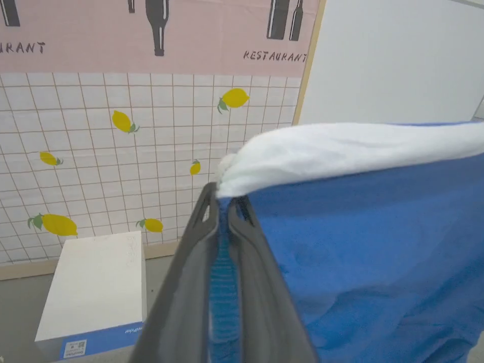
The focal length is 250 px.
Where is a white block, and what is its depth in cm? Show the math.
Pixel: (95, 313)
Edges: (46, 302), (145, 289)
Size in pixels = sqrt((145 - 46)^2 + (302 - 289)^2) = 100 px
Physical size ≈ 22.5 cm
Distance from the camera = focal length * physical size / size in pixels = 250 * 22.5 / 100 = 56.2 cm
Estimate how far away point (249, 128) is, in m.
0.674
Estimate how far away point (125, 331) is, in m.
0.512
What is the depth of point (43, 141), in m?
0.550
